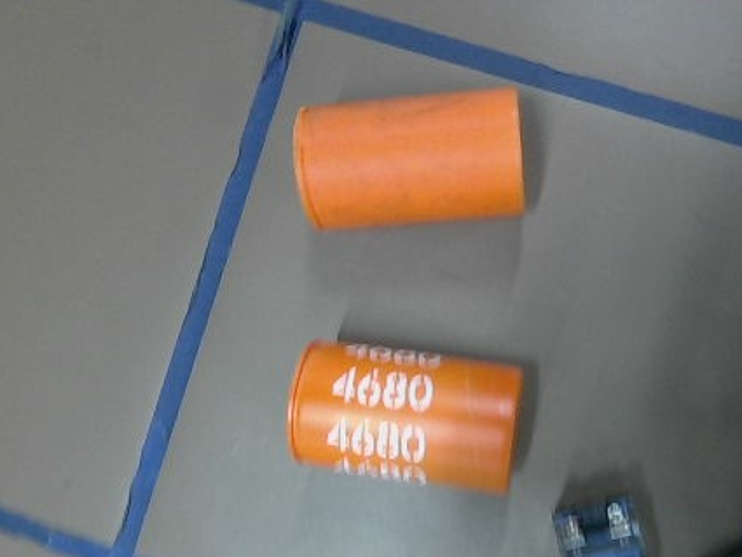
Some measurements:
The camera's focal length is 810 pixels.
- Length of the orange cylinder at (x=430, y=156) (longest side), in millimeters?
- Estimated 80 millimeters.
